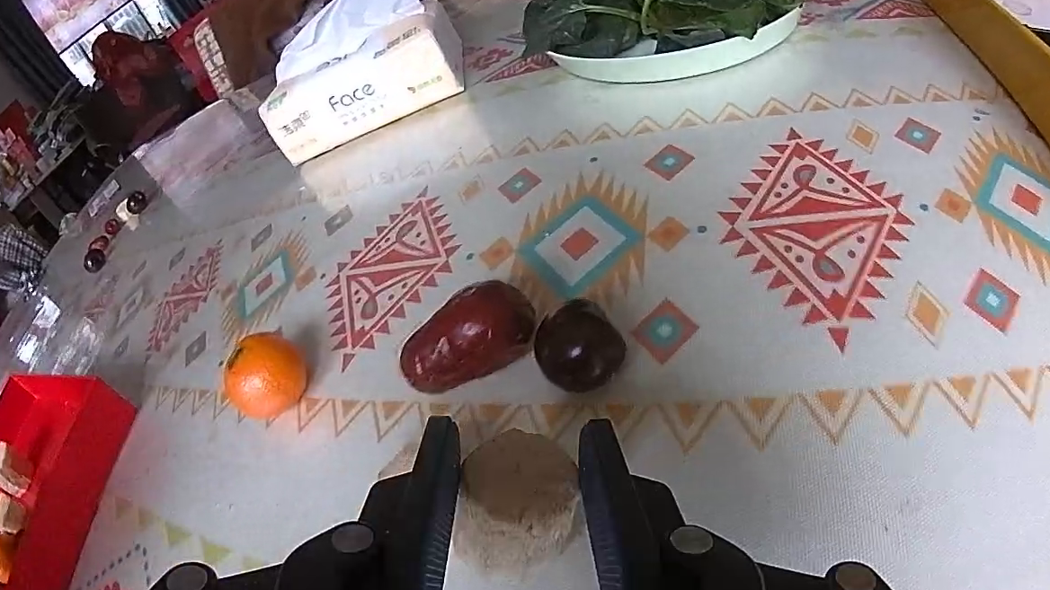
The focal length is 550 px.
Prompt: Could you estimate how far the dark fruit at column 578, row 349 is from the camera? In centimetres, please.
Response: Somewhere near 16 centimetres.

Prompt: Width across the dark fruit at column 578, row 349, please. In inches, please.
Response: I'd say 1 inch.

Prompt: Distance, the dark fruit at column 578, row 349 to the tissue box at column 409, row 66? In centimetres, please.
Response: I'd say 26 centimetres.

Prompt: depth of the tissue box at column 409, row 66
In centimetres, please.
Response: It's 33 centimetres away.

